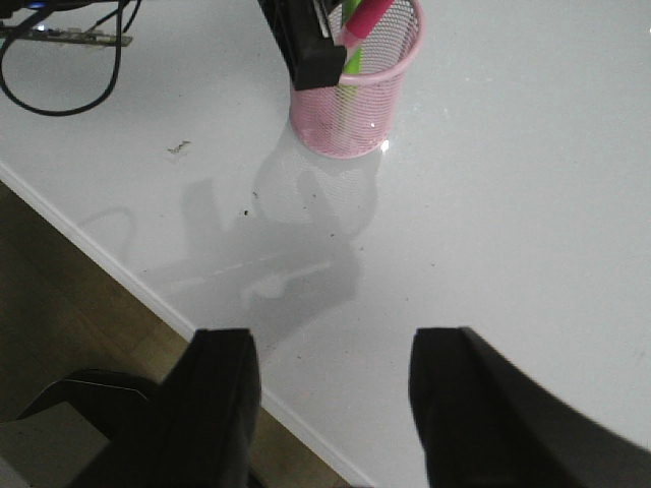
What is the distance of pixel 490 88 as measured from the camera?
0.424 metres

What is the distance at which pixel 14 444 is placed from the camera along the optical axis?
769 mm

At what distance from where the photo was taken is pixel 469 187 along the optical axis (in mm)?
387

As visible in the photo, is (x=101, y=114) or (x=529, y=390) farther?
(x=101, y=114)

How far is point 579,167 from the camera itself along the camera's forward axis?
1.314 feet

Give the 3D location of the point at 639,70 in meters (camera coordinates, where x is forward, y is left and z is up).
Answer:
(0.443, -0.278, 0.142)

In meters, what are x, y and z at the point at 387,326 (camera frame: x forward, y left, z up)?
(0.342, -0.044, -0.065)

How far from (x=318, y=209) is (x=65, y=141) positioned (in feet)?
0.646

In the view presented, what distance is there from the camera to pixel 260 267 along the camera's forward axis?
352 millimetres

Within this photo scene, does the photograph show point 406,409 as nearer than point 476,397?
No

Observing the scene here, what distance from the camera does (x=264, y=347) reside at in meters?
0.331

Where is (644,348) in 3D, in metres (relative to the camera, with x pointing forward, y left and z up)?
(0.348, -0.222, -0.080)

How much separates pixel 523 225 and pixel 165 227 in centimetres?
26.4

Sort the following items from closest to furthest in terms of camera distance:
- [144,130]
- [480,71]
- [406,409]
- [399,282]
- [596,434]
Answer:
1. [596,434]
2. [406,409]
3. [399,282]
4. [144,130]
5. [480,71]

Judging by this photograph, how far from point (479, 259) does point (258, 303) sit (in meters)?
0.162

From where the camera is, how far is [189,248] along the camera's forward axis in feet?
1.160

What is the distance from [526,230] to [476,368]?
31.0cm

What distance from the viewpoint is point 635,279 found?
368 mm

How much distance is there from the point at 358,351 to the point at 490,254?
0.122 metres

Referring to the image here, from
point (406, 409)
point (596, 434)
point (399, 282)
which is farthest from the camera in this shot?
point (399, 282)

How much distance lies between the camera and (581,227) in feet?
1.249

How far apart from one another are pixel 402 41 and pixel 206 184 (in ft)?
0.564
